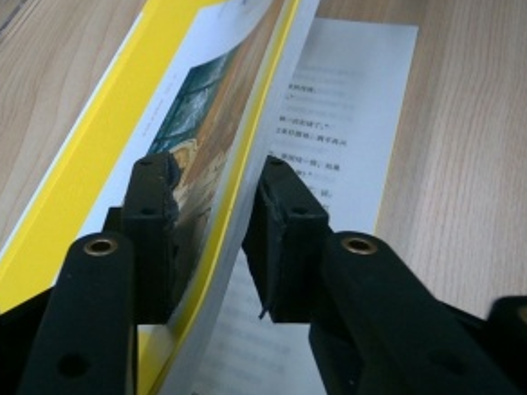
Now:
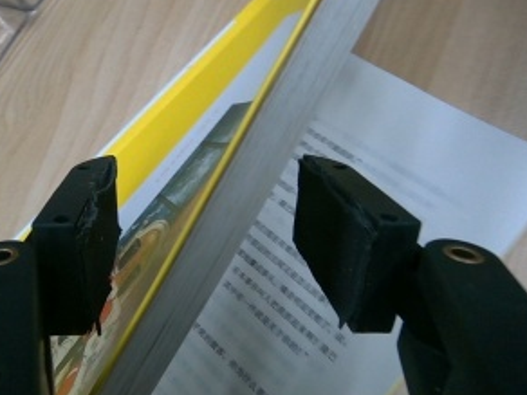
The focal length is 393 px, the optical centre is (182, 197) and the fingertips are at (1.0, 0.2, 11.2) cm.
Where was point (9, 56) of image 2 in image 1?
out of view
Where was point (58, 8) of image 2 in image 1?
[21, 33]
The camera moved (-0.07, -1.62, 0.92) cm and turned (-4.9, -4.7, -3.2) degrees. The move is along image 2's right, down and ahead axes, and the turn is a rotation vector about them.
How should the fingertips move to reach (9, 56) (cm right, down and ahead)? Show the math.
In image 1: out of view, so can't triangulate
Depth by eye ≈ 24.3 cm
Right of the camera = (x - centre x) × depth / focal length = (9 - 182) × 24.3 / 393 = -10.7 cm
Down from the camera = (y - centre y) × depth / focal length = (56 - 197) × 24.3 / 393 = -8.7 cm
Offset = (right, down, depth) - fingertips = (-10.7, -8.7, 24.3) - (1.0, 0.2, 11.2) = (-11.7, -8.9, 13.1) cm
Between the fingers? no
